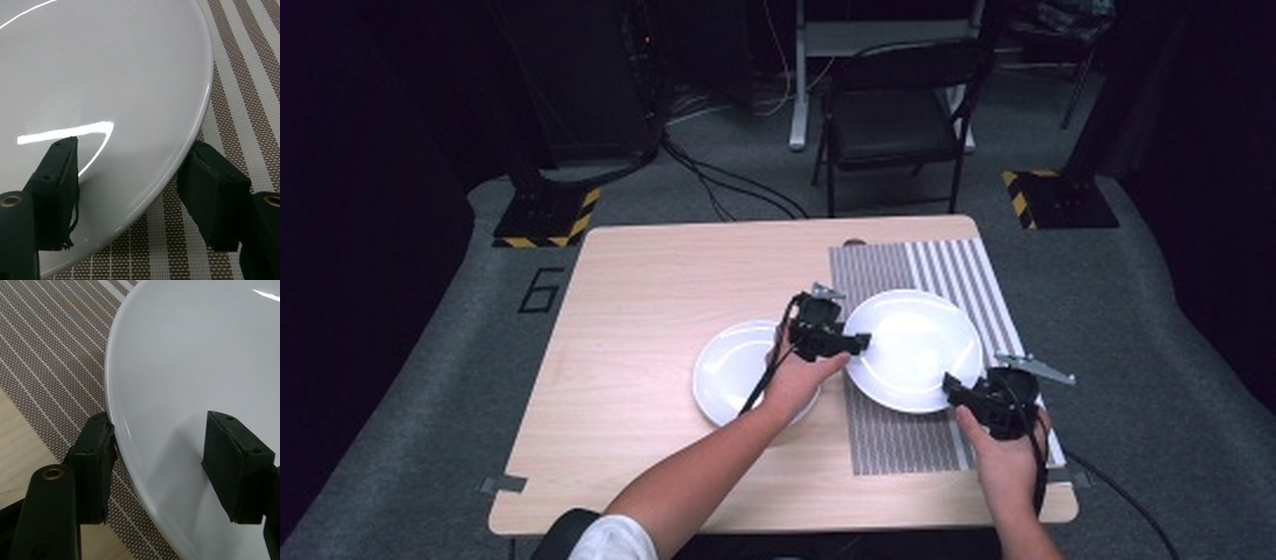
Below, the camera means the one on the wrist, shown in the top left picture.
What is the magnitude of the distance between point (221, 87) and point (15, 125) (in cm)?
16.0

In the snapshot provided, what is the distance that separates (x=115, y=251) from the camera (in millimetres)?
162

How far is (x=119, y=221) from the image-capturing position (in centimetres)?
7.8

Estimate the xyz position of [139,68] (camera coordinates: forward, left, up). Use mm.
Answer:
(114, 1, 32)

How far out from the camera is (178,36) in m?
0.107

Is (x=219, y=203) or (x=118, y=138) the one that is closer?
(x=219, y=203)

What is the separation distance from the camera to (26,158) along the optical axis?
0.385ft

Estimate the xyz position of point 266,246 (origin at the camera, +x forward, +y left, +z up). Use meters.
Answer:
(0.060, -0.028, -0.024)

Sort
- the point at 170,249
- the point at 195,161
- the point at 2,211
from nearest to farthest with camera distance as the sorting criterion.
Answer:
the point at 2,211 → the point at 195,161 → the point at 170,249

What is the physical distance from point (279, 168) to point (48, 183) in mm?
157

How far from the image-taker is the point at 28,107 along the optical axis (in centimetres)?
13.8

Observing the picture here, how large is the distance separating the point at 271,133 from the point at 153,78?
0.391ft

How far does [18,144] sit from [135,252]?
0.321ft

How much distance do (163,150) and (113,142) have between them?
2.2 cm

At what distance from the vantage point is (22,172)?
11.1 cm

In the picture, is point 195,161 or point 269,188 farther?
point 269,188

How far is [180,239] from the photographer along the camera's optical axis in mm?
160

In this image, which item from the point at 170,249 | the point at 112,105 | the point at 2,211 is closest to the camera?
the point at 2,211

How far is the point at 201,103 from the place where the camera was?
0.090 metres

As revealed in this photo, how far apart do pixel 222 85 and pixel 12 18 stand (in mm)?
171

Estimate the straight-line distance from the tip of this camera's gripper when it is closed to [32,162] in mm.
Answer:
45

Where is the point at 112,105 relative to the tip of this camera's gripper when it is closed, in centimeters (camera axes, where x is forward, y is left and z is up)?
(0.0, 0.6, 2.2)

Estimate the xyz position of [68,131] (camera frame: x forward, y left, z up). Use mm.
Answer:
(118, 34, 4)

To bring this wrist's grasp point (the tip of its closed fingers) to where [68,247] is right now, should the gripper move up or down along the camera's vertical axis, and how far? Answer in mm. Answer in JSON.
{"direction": "down", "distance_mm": 27}

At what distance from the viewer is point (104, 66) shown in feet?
0.423

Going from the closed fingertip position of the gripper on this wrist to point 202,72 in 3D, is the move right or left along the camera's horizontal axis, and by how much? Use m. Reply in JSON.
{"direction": "right", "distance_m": 0.028}

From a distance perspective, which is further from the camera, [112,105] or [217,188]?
[112,105]
